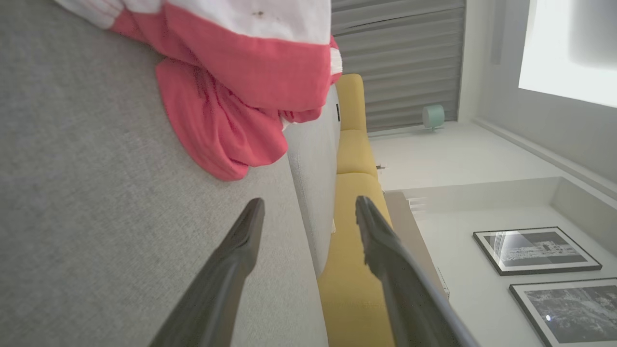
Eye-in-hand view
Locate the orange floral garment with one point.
I don't see any orange floral garment in this image.
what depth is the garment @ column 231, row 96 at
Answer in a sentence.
The depth is 17.1 centimeters.
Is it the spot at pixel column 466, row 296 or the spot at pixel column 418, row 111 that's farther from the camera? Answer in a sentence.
That's the spot at pixel column 418, row 111.
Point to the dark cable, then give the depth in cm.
I can't spot any dark cable.
